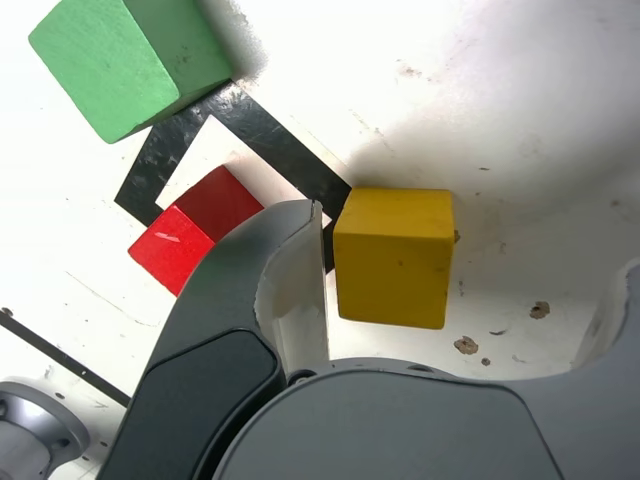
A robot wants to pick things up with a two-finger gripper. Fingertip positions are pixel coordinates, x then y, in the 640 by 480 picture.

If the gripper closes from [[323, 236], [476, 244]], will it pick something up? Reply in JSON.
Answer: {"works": true}

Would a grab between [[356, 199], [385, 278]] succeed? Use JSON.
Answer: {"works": false, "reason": "too_narrow"}

